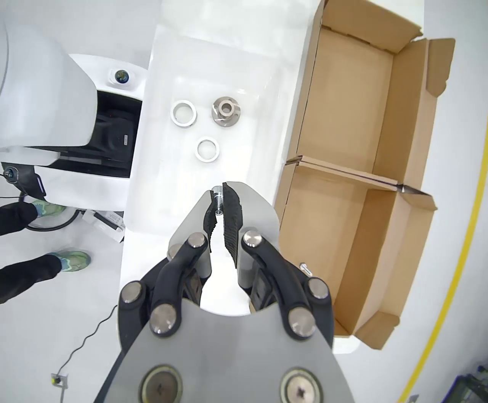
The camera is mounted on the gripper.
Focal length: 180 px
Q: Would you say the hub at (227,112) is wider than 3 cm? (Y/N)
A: Y
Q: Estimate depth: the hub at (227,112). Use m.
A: Around 0.352 m
